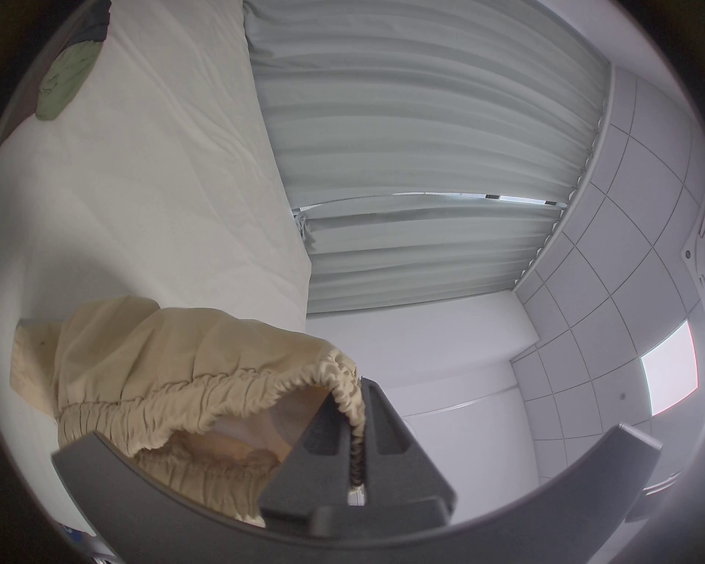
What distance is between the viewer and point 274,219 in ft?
2.959

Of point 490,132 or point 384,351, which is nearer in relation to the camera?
point 490,132

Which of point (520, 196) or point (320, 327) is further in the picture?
point (320, 327)

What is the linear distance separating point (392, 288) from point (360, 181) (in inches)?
44.18

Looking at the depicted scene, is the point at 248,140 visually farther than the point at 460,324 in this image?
No

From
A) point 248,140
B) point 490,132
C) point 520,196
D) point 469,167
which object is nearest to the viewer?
point 248,140

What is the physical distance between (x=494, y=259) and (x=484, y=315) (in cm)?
76.6

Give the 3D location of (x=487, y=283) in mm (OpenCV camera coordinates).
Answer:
(1634, 13, 1999)

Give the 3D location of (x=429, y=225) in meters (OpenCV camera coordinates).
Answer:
(0.573, -0.421, 1.325)

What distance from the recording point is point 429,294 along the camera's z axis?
2.048 m

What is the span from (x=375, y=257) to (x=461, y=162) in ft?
3.191

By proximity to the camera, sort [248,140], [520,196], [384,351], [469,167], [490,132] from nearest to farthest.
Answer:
[248,140], [490,132], [469,167], [520,196], [384,351]

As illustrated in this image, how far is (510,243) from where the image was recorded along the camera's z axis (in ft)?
4.985

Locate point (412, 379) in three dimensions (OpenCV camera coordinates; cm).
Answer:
(67.8, 109.7, 196.0)

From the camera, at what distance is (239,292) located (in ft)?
1.802

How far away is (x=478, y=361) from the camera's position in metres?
1.834

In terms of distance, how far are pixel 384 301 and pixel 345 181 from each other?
4.400 feet

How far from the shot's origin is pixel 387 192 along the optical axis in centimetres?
116.0

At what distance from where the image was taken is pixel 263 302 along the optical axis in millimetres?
707

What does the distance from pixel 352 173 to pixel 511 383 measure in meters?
3.254

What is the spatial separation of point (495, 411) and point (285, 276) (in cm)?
301.6

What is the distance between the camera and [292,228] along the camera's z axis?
118.3 centimetres

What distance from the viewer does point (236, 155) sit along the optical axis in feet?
1.763
